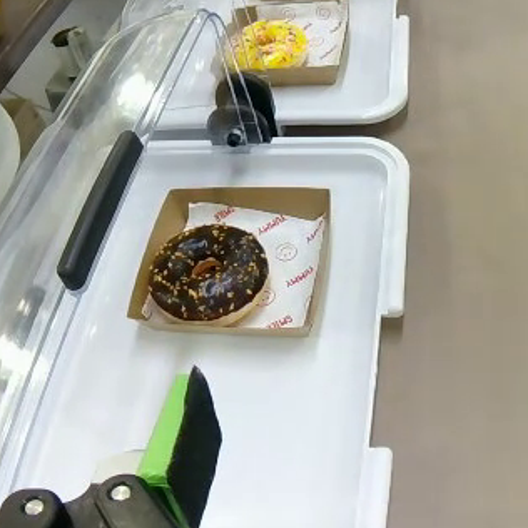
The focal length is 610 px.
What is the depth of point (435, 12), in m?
0.717
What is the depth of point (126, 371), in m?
0.432
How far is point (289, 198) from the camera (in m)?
0.503
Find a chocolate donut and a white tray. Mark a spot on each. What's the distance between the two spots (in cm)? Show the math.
Chocolate donut: at (209, 273), depth ~ 45.1 cm
White tray: at (298, 503), depth ~ 35.2 cm
Gap across the image ~ 15.5 cm
Depth gap = 45.1 - 35.2 = 9.9 cm
Total distance = sqrt(gap across the image**2 + depth gap**2) = sqrt(15.5**2 + 9.9**2) = 18.4 cm
